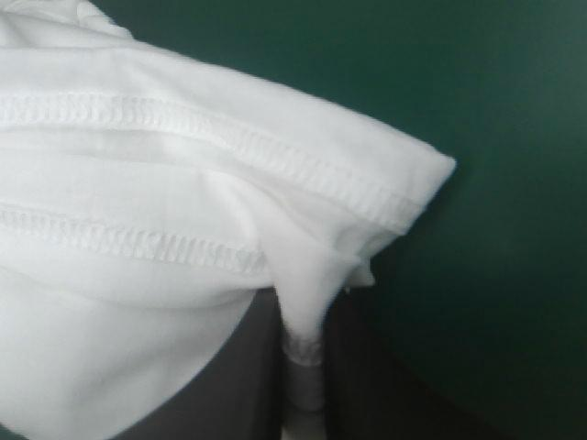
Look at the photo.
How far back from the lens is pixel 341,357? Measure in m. 0.084
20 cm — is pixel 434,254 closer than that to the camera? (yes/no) Yes.
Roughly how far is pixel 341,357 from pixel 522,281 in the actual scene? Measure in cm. 4.4
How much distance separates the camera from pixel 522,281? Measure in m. 0.098
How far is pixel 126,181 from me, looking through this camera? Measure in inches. 4.7
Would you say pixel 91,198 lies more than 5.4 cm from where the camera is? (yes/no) Yes.
